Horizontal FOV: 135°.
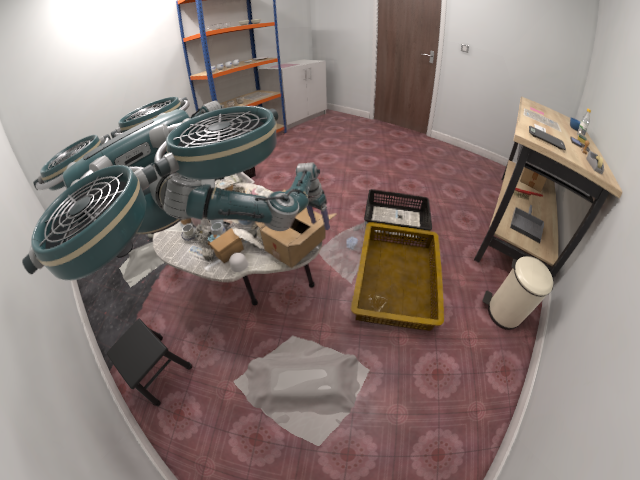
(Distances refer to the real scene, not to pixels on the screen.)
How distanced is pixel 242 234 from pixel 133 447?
43.32 inches

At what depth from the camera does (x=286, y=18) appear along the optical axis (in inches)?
105.20

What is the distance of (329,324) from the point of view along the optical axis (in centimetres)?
135.8

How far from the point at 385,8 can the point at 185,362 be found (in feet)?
12.480

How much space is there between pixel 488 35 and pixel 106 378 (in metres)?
4.103

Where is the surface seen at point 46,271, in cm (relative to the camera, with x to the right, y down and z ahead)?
(-168.7, 19.4, 105.7)

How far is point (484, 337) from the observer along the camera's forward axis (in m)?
1.225

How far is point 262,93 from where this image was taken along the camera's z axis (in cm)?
282.2

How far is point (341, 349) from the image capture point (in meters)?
1.255

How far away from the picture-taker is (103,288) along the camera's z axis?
4.972 feet

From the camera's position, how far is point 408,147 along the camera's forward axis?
279.7cm

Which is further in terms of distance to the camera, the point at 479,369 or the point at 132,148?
the point at 479,369

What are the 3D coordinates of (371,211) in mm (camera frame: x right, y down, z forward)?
(384, -212, 1991)

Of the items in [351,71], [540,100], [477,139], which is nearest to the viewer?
[540,100]

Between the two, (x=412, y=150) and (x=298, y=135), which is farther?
(x=298, y=135)

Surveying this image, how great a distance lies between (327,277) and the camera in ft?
5.176

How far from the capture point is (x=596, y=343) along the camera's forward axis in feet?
1.903

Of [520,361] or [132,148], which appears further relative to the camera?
[520,361]

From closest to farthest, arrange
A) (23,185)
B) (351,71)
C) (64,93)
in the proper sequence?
(23,185)
(64,93)
(351,71)

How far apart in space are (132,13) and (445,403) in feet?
11.796

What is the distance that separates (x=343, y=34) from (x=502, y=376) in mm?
3908

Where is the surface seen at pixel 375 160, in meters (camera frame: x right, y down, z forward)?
(0.549, -0.786, 2.570)

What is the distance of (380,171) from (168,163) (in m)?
2.202
